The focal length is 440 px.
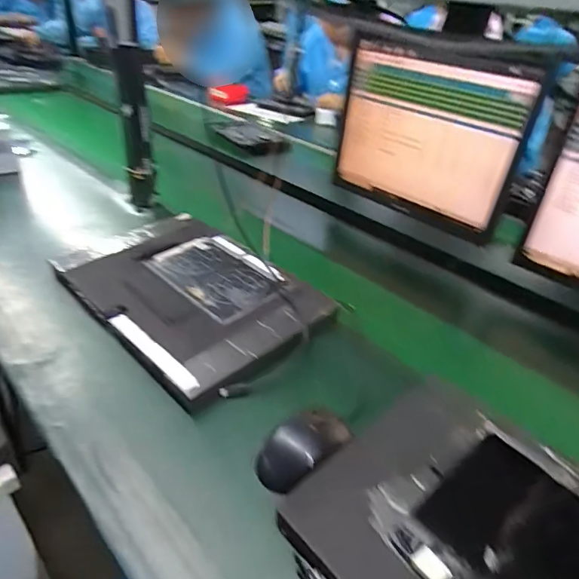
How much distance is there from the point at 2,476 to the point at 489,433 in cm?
57.1

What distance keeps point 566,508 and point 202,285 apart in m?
0.64

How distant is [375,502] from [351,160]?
0.65 meters

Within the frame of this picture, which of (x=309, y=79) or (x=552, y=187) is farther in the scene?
(x=309, y=79)

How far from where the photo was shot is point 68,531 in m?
1.11

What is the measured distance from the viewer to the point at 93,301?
0.61 m

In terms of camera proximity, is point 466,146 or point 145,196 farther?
point 145,196

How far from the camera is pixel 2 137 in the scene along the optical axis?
92.3cm

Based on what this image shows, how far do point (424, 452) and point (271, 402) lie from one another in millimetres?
178

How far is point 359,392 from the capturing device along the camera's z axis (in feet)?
1.74

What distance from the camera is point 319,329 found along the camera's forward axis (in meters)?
0.60

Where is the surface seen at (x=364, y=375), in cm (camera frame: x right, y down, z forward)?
(9.2, 10.5, 54.4)

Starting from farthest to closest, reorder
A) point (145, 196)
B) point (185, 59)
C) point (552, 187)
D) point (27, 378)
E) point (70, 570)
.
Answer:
point (185, 59) > point (70, 570) > point (145, 196) > point (552, 187) > point (27, 378)

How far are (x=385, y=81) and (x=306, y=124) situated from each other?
2.654 ft

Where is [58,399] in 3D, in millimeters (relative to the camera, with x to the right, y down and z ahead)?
(-265, 127, 508)

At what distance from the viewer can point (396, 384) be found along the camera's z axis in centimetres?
53.1

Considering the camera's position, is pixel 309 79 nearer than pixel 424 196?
No

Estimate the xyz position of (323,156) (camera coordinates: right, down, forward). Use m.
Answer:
(0.092, -0.365, 1.213)

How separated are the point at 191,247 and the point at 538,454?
1.793 ft

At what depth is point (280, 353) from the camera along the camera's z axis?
1.813 feet

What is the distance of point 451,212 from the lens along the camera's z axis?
794 mm

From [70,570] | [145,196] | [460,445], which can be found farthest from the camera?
[70,570]

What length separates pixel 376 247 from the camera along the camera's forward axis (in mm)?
895
